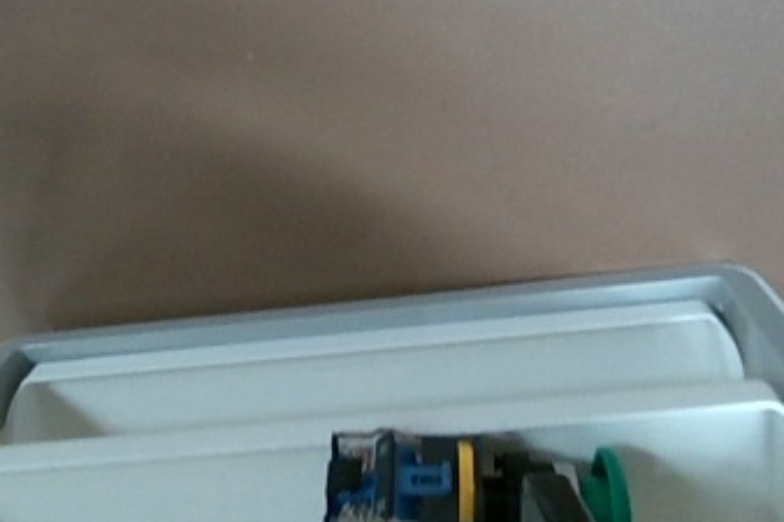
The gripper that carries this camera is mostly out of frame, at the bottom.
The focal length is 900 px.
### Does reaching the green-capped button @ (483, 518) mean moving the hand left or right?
right

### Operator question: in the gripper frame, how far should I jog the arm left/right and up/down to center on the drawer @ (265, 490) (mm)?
left by 5; down by 38

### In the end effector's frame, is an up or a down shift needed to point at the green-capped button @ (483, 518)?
down

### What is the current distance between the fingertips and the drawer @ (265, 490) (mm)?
93

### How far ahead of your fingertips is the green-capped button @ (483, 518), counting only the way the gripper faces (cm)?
5.5

